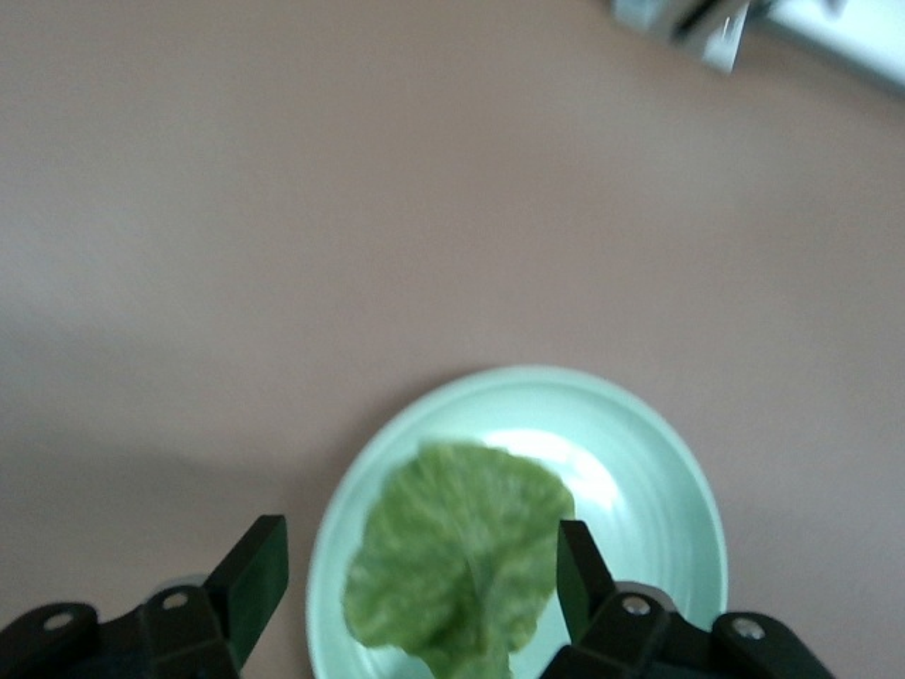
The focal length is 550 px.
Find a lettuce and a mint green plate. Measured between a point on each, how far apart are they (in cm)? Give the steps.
Lettuce: at (450, 580), depth ≈ 23.7 cm
Mint green plate: at (637, 481), depth ≈ 25.9 cm
Difference in the image plane ≈ 9.6 cm
Depth difference = 25.9 - 23.7 = 2.2 cm
Distance = sqrt(difference in the image plane^2 + depth difference^2) = sqrt(9.6^2 + 2.2^2) = 9.8 cm
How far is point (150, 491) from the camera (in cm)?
22.6
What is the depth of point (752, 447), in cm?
29.5
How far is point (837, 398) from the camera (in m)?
0.310
